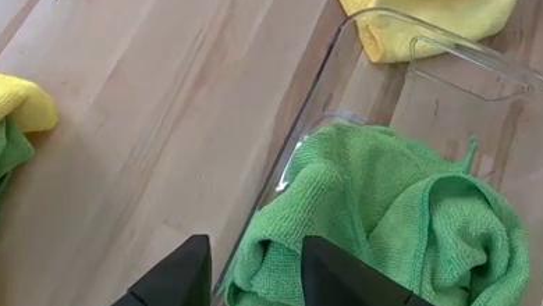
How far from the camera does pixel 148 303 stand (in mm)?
67

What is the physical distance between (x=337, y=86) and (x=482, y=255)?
0.18 m

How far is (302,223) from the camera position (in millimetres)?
233

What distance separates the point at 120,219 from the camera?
12.48 inches

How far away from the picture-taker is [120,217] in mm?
317

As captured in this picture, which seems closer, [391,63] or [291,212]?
[291,212]

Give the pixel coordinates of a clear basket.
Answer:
[468,73]

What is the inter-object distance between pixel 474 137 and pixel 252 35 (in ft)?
0.66

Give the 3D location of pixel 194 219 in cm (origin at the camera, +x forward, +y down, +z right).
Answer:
(32.6, 4.9, -5.7)

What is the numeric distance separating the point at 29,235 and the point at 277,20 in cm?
26.7

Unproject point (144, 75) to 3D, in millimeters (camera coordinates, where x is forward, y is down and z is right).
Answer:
(361, -63, -104)

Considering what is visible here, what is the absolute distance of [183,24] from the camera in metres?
0.38

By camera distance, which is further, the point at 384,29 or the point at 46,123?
the point at 384,29

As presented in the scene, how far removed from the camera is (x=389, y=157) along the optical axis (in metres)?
0.29

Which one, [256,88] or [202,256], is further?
[256,88]

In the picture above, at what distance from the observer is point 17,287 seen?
0.29 m

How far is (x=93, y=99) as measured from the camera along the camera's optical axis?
34.7 cm

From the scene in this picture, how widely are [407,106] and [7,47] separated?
13.06 inches
